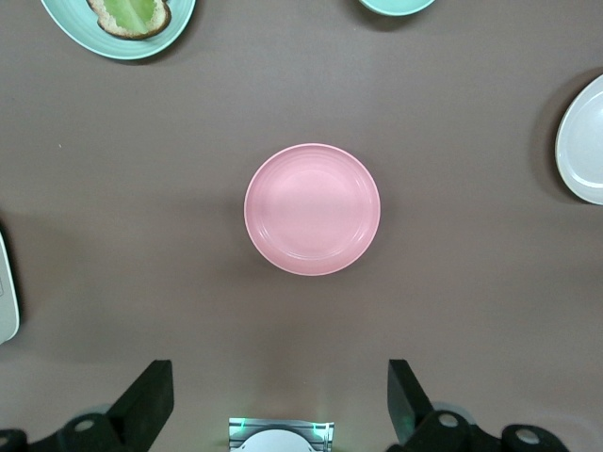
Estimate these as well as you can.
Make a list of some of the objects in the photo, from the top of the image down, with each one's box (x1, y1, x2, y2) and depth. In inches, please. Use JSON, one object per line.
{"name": "turquoise plate", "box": [41, 0, 196, 60], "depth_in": 18.3}
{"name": "white plate", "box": [556, 75, 603, 204], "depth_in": 20.5}
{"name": "pink plate", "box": [244, 144, 381, 276], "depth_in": 21.7}
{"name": "white plastic object", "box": [0, 234, 20, 344], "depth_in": 22.9}

